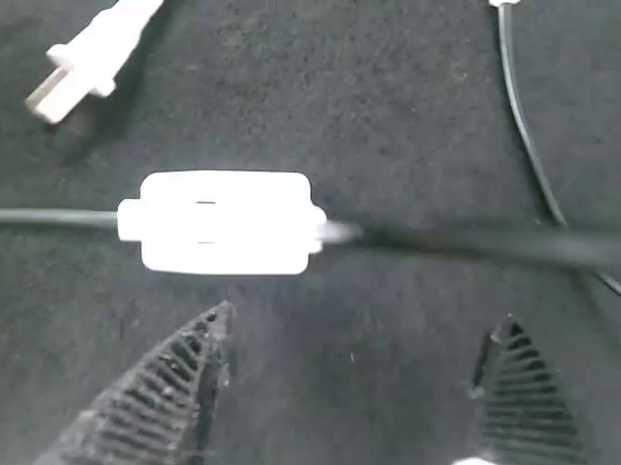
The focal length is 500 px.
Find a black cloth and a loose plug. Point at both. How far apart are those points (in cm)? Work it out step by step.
Black cloth: pixel (376, 110), depth ≈ 16.6 cm
Loose plug: pixel (89, 55), depth ≈ 13.9 cm
Gap across the image ≈ 8.5 cm
Depth gap = 16.6 − 13.9 = 2.7 cm
Total distance = √(gap across the image² + depth gap²) = √(8.5² + 2.7²) = 8.9 cm
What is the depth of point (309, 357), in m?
0.173
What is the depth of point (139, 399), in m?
0.094
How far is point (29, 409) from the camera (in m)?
0.165
